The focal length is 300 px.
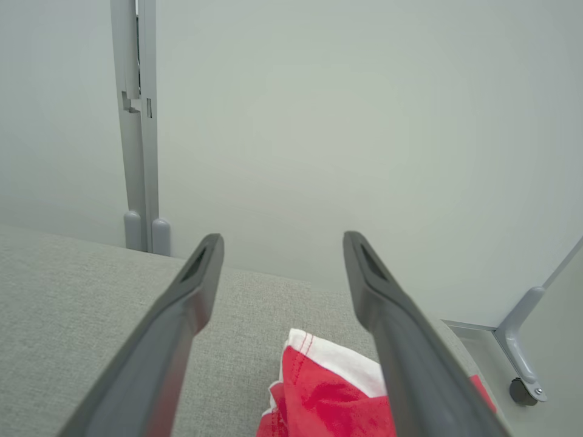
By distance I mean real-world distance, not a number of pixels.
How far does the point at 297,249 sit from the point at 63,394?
1.717 ft

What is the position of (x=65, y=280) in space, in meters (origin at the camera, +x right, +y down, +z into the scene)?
(-0.253, 0.069, 0.316)

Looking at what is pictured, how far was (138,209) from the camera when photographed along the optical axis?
66.9cm

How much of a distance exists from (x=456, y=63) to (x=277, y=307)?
491mm

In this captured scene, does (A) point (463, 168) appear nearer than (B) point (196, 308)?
No

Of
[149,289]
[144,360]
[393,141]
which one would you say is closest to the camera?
[144,360]

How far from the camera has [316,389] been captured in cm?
18.6

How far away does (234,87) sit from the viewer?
529 mm

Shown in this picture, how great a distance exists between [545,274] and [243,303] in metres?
0.75

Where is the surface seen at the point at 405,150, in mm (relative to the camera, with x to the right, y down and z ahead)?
(217, -129, 582)

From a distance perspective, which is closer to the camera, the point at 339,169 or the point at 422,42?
the point at 422,42

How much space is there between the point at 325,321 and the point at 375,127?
37.6 centimetres

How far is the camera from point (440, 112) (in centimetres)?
54.7

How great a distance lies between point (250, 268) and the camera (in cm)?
72.7

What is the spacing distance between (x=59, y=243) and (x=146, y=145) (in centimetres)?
27.7

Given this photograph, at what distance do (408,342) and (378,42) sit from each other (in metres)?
0.54

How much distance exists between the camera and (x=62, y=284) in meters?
0.31

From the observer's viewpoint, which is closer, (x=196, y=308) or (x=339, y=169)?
(x=196, y=308)

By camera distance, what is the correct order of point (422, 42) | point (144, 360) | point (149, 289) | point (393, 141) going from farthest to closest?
1. point (393, 141)
2. point (422, 42)
3. point (149, 289)
4. point (144, 360)

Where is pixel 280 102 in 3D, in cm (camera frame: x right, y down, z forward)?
(-2.0, -21.1, 54.0)

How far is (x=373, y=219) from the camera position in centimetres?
65.5

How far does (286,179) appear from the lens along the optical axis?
613mm

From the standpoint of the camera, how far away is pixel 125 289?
324 mm
